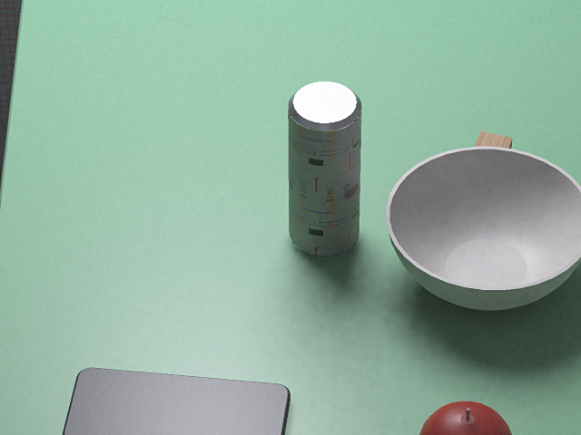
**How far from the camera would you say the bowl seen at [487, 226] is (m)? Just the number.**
1.86

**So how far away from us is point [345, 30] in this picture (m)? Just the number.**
2.04

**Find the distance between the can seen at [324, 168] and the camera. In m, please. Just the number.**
1.78

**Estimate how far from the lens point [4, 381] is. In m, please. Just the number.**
1.76

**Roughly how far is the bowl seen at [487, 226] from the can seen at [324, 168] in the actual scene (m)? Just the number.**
0.15

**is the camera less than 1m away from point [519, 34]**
No.

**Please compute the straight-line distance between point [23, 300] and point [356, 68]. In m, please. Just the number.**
0.36

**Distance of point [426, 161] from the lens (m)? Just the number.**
1.84

